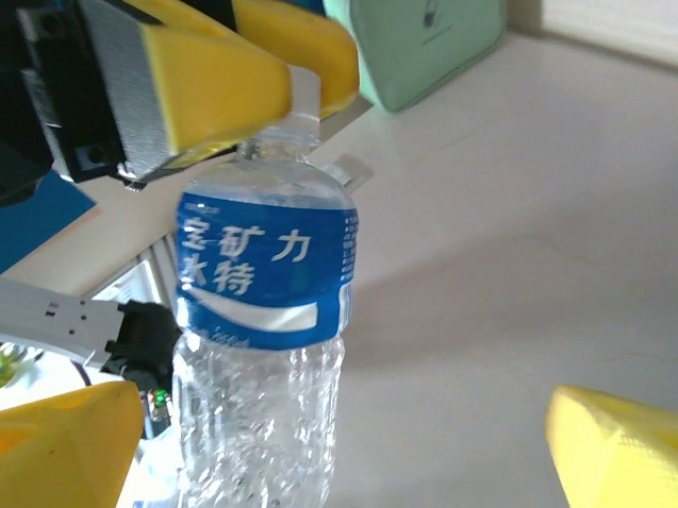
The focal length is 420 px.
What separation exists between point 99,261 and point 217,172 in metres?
0.736

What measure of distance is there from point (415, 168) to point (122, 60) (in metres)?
0.546

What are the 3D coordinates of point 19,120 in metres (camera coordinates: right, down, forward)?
(-0.167, -0.070, 0.216)

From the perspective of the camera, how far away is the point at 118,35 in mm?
118

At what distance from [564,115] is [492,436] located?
447 millimetres

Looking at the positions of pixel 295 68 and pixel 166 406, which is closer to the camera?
pixel 295 68

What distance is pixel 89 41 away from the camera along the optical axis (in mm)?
142

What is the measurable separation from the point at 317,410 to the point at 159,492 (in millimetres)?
444

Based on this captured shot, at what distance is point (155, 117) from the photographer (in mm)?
121

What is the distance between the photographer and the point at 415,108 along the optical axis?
2.336 ft

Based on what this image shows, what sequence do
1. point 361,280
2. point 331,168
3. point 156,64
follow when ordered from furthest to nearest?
point 331,168 > point 361,280 > point 156,64

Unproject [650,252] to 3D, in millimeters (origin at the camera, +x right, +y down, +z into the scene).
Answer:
(327, -2, 435)

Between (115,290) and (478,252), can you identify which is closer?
(478,252)

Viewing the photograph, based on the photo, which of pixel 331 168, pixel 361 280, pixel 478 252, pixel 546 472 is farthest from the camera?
pixel 331 168

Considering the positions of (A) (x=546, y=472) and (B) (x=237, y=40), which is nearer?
(B) (x=237, y=40)

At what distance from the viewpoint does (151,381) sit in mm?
470

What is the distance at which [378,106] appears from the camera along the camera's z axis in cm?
71.0

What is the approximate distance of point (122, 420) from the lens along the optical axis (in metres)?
0.087

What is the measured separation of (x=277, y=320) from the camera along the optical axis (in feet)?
0.419

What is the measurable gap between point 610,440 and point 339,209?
8.9 centimetres

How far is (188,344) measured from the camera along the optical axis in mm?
138

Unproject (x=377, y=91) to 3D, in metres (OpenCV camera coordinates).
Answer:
(0.061, -0.259, 0.667)

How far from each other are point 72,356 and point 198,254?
0.400 metres
